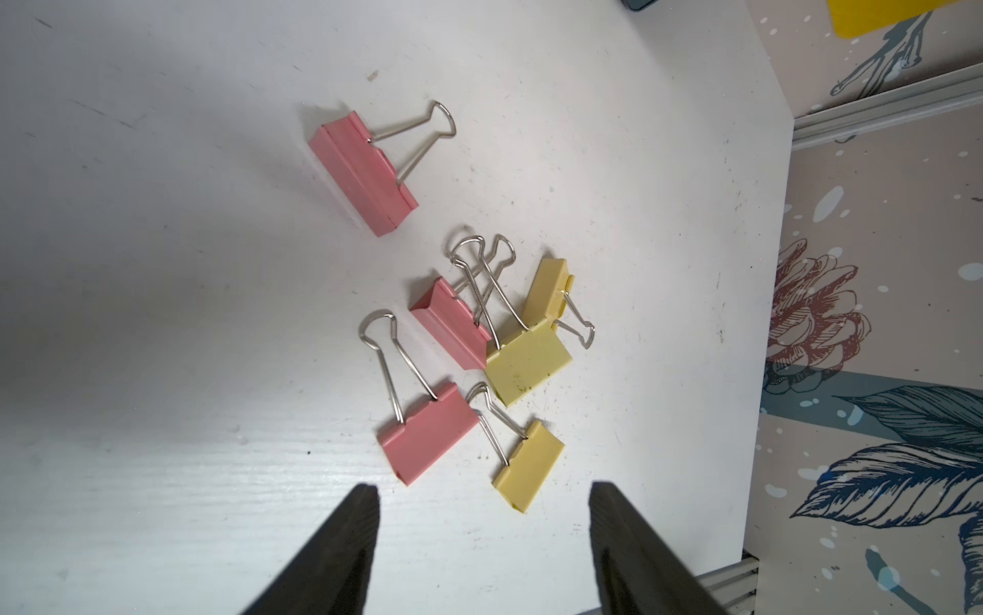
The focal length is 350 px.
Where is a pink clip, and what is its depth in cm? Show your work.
Location: (442, 312)
Endpoints: (426, 294), (486, 359)
Apparent size = √((486 - 426)² + (359 - 294)²) = 88 px
Actual size ≈ 5.1 cm
Distance from the camera = focal length × actual size / apparent size = 350 × 5.1 / 88 = 20.3 cm
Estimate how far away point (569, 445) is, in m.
0.277
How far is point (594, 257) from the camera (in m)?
0.290
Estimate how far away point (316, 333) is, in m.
0.165
